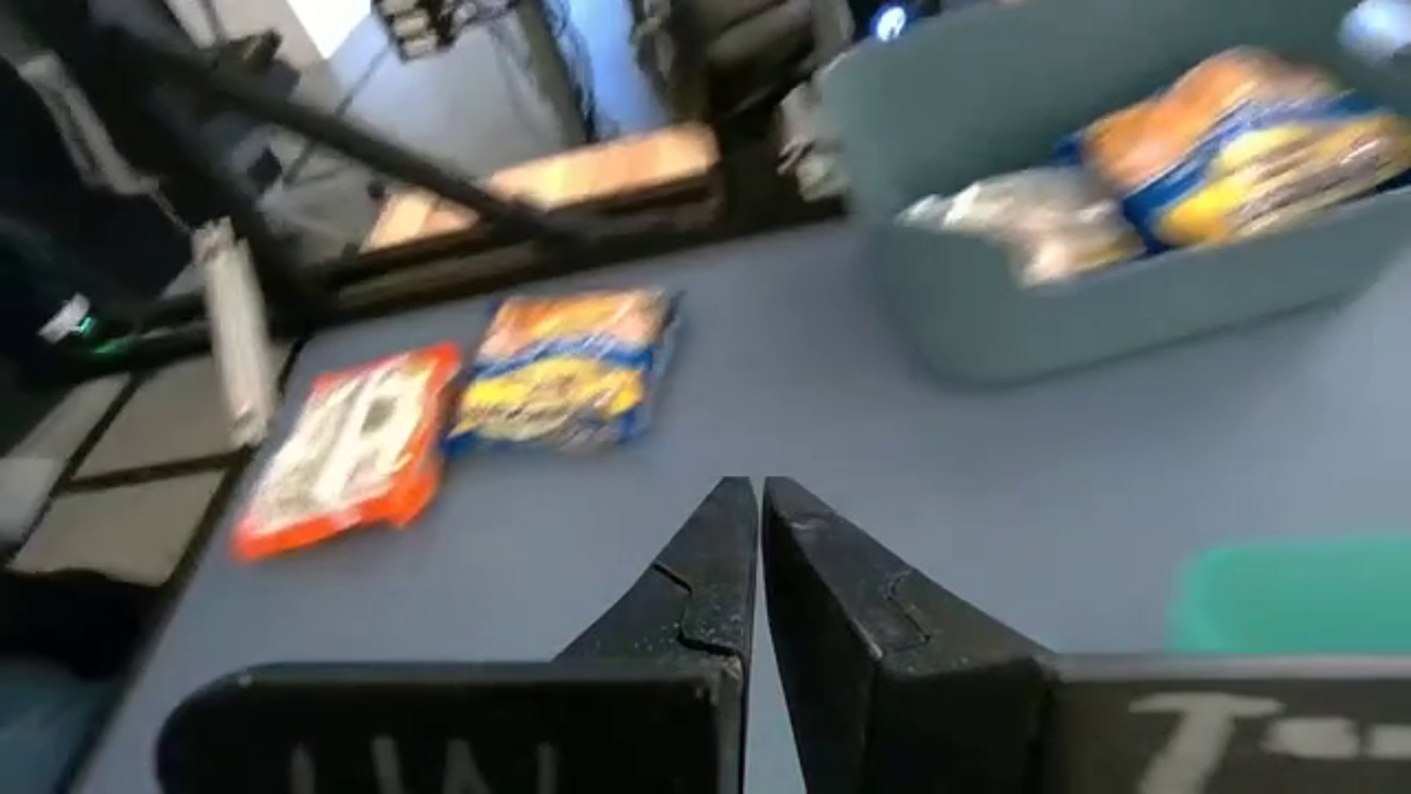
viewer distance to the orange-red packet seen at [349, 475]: 392 mm
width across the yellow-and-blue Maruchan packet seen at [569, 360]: 120 mm
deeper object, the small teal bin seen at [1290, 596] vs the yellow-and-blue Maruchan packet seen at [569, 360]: the yellow-and-blue Maruchan packet
